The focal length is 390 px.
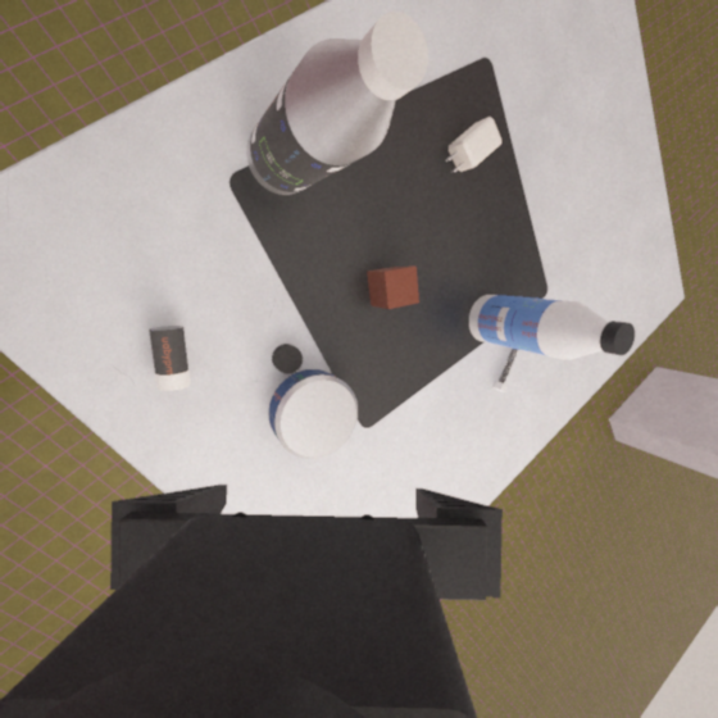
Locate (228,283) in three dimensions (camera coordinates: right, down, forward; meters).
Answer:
(-0.116, -0.067, 0.350)

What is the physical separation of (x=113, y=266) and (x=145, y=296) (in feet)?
0.103

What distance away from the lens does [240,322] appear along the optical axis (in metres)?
0.361

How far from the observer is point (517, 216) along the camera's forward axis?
48.1 centimetres

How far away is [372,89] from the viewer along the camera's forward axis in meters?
0.185

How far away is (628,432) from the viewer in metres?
2.025

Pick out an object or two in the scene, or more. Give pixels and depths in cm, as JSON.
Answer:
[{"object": "block", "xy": [392, 286], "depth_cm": 38.2}, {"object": "plug", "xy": [475, 145], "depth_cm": 40.0}, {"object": "cap", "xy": [287, 358], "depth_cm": 37.5}, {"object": "bottle", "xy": [336, 104], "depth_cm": 20.4}, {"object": "can", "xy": [313, 413], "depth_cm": 37.2}, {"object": "bolt", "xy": [505, 372], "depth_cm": 51.4}]

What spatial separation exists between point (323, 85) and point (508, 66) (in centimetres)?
34.6

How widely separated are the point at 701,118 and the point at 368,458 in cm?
255.8

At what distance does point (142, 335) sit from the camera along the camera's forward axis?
32.8cm

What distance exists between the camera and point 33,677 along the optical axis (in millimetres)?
50

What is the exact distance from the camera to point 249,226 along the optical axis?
348 millimetres

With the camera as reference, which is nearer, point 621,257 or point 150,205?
point 150,205

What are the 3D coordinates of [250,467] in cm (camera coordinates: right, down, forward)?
(-10.9, 10.9, 39.4)

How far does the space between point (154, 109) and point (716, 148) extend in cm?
277.8

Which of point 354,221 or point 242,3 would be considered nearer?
point 354,221

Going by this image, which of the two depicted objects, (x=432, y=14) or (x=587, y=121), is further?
(x=587, y=121)

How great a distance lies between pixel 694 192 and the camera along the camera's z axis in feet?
6.608
